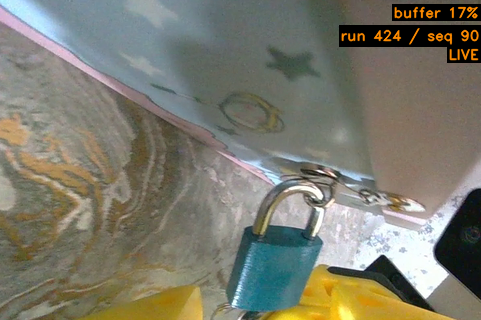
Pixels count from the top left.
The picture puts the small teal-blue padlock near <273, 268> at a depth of 93 millimeters.
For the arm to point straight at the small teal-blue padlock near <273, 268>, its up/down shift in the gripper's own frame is 9 millimeters up.
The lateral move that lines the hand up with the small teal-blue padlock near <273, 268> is 2 millimeters right.
